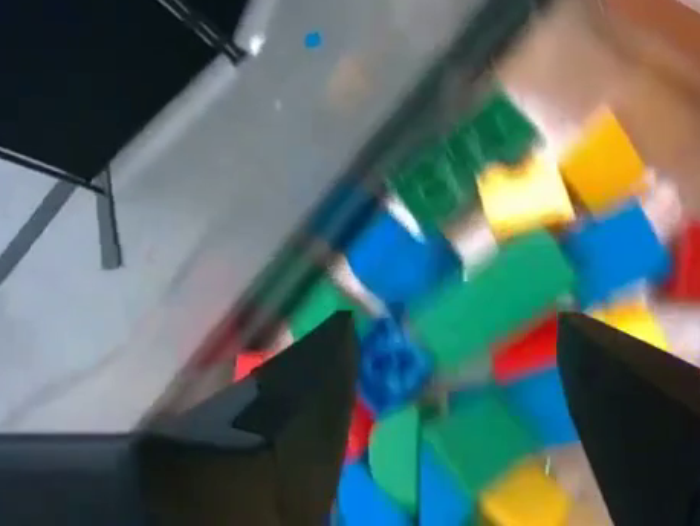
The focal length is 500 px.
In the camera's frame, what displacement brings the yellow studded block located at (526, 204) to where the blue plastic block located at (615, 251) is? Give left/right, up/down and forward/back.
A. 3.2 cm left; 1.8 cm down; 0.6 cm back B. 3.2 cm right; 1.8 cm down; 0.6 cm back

B

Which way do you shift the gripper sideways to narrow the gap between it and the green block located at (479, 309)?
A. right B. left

A

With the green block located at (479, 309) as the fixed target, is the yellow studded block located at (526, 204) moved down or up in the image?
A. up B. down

B

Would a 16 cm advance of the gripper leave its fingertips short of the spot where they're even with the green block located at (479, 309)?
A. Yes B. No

B

